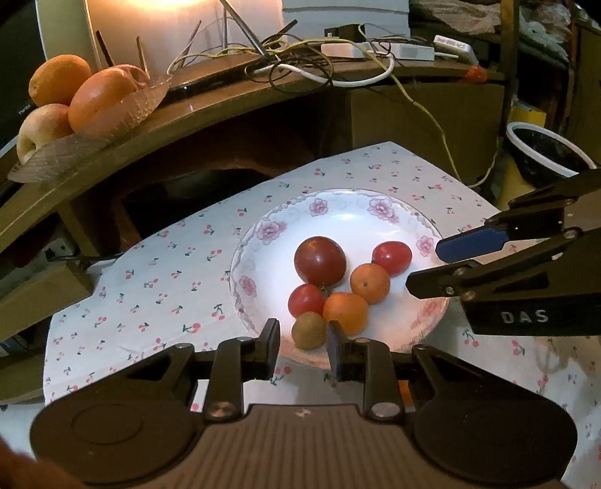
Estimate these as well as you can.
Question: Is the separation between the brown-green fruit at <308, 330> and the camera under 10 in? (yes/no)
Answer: Yes.

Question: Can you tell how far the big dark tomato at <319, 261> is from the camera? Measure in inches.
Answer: 8.5 in.

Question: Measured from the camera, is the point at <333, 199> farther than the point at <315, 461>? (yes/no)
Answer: Yes.

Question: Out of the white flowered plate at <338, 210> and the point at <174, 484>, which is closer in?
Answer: The point at <174, 484>.

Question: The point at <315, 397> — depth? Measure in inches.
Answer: 7.3 in.

